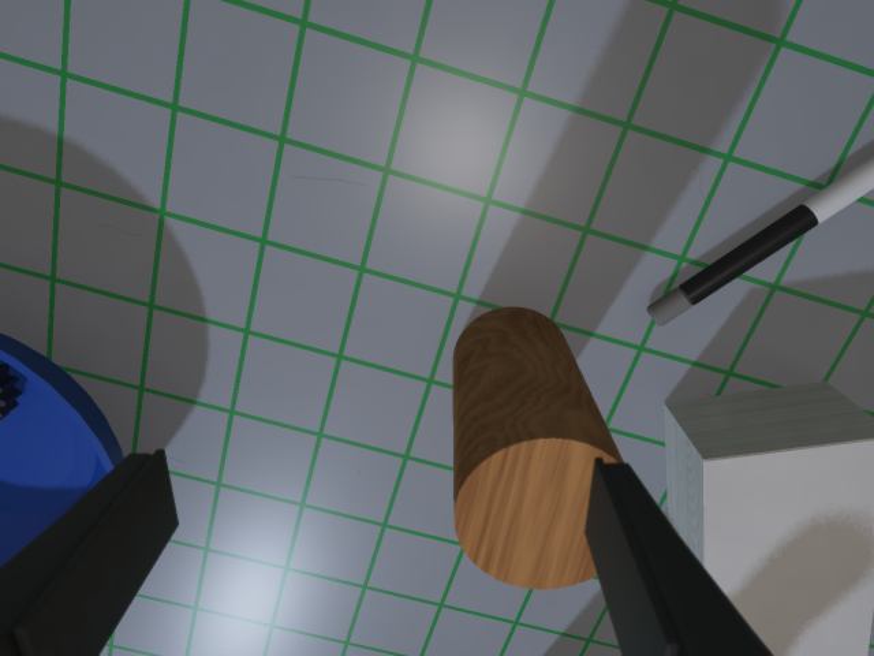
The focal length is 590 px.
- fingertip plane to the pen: 11 centimetres.
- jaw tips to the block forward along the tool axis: 8 centimetres.
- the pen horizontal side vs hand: Right.
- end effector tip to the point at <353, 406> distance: 13 centimetres.
